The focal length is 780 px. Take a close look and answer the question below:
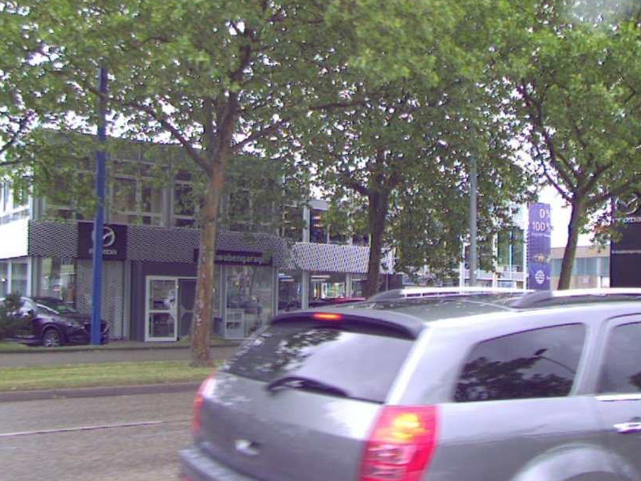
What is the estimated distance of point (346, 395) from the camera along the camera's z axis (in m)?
2.98

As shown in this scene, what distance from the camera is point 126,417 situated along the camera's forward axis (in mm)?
8846

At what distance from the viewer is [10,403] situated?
10131 millimetres

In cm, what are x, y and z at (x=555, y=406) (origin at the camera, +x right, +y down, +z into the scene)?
(93, 64, 318)

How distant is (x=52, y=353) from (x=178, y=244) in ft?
40.5

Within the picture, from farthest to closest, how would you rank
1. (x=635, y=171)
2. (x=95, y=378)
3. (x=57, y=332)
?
(x=635, y=171) → (x=57, y=332) → (x=95, y=378)

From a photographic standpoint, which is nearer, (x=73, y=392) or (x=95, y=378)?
(x=73, y=392)

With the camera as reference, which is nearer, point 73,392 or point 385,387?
point 385,387

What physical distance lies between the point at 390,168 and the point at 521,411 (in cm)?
2311

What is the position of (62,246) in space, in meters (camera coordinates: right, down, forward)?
(-8.94, 0.20, 26.27)

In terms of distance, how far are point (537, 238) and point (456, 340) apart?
142 ft

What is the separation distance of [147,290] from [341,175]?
312 inches

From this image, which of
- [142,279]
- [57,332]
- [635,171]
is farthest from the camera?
[142,279]

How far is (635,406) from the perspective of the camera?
342cm

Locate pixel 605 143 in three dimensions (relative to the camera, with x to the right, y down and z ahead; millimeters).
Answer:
(6194, -2014, 17859)

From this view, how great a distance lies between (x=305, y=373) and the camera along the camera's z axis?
3.17 m

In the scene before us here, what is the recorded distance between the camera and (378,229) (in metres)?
26.3

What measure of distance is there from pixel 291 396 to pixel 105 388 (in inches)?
392

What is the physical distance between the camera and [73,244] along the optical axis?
26477mm

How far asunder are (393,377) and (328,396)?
252mm

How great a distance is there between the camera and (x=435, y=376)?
9.89 ft

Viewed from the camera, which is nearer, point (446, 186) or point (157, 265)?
point (446, 186)

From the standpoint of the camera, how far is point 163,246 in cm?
2870
